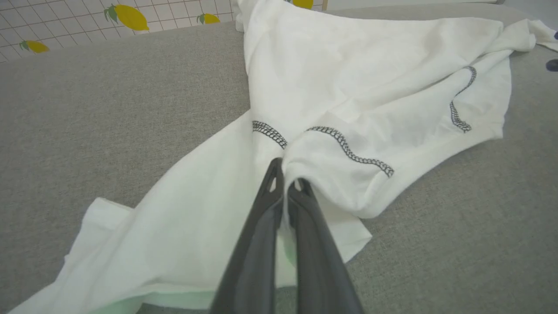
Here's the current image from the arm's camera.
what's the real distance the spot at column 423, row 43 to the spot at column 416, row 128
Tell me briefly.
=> Close to 14.5 cm.
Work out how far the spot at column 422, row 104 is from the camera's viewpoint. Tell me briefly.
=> Depth: 17.7 cm.
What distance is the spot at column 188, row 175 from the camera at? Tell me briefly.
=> The depth is 14.7 cm.
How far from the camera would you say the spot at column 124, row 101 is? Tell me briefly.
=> Its depth is about 20.7 cm.
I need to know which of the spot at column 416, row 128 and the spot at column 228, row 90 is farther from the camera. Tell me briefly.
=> The more distant is the spot at column 228, row 90.
